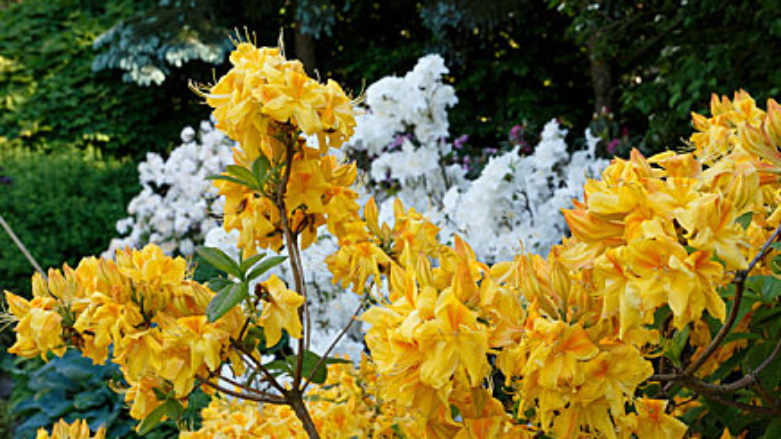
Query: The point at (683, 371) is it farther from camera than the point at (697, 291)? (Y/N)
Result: Y.
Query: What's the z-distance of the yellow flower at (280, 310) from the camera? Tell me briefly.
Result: Close to 1042 millimetres.
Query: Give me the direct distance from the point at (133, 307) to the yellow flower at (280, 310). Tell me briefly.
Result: Approximately 126 millimetres.
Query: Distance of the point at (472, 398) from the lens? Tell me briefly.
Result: Looks like 908 millimetres.
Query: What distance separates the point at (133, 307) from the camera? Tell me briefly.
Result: Maybe 1009 millimetres.
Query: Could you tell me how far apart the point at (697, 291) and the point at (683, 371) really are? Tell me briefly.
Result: approx 163 millimetres
